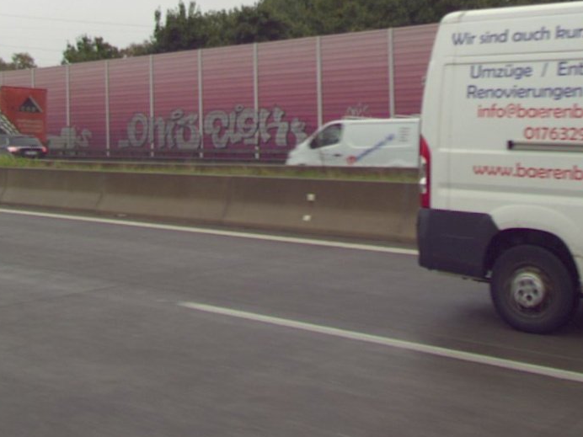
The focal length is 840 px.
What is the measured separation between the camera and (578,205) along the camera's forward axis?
20.1 ft

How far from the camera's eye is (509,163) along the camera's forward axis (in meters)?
6.40

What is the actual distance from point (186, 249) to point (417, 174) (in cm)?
512

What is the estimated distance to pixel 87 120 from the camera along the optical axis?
1975 inches

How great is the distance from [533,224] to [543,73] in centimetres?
109

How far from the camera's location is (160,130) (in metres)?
45.8

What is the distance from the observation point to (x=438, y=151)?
680 centimetres

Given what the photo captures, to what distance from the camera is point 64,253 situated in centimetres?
1105

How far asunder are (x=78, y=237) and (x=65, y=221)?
2.33 metres

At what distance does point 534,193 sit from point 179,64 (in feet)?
130

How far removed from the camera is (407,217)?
23.0ft

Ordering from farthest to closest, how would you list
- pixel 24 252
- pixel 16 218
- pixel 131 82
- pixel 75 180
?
pixel 131 82
pixel 75 180
pixel 16 218
pixel 24 252

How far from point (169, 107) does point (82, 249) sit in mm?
34592

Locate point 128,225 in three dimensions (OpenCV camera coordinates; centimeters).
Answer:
(-280, 10, 1446)

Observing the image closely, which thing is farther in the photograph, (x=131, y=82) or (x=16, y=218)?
(x=131, y=82)

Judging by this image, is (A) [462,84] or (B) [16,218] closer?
(A) [462,84]

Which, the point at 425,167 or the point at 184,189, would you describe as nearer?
the point at 425,167

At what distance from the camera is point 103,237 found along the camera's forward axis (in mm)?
12782

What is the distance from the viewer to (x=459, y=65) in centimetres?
667

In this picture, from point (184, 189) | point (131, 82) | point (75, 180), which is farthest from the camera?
point (131, 82)

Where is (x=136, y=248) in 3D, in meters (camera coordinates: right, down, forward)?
(-2.10, 0.39, 11.36)

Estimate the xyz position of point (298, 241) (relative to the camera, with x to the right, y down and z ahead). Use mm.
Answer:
(57, 195, 7805)

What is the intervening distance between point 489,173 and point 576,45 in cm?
113
